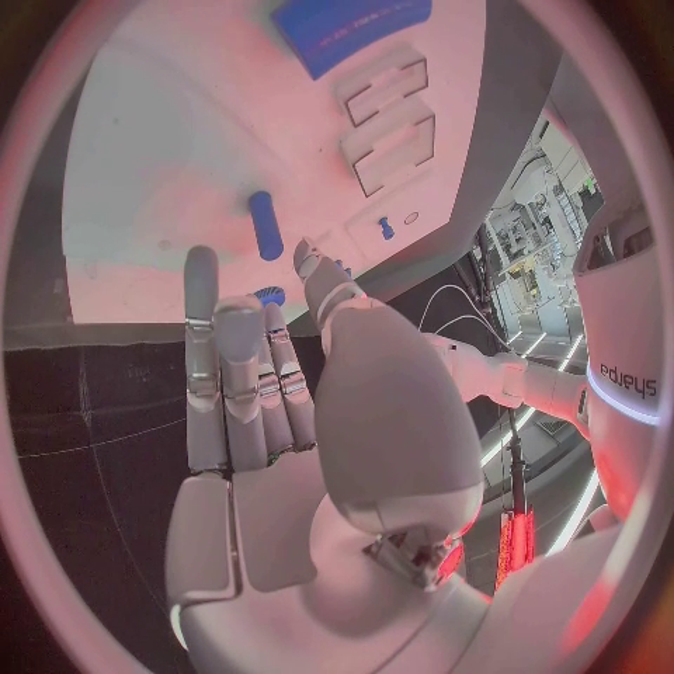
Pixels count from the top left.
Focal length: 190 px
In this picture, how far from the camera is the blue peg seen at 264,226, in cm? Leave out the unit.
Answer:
11.0
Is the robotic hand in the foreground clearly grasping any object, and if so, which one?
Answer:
The hand does not appear to be grasping any object.
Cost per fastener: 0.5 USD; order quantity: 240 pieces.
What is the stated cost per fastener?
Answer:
0.5 USD
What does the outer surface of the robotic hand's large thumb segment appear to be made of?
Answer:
It appears to be made of smooth plastic.
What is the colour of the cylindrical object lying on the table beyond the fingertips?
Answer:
Blue
